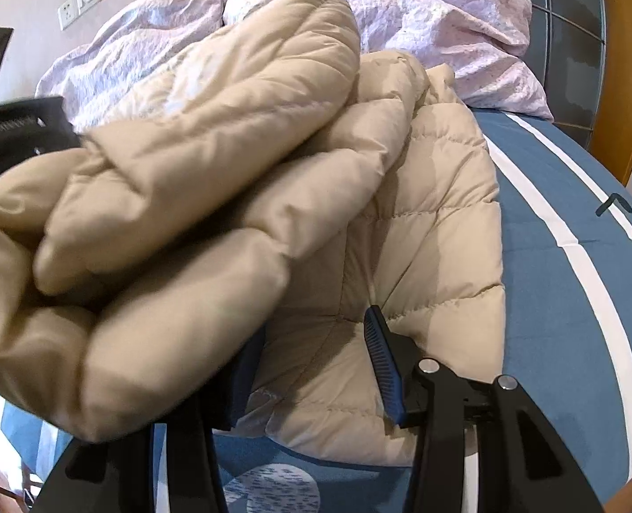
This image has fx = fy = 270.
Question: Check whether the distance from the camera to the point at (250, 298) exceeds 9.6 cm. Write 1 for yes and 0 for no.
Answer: 0

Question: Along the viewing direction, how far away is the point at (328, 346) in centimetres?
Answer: 10.9 cm

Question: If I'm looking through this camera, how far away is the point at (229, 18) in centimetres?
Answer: 32.1 cm

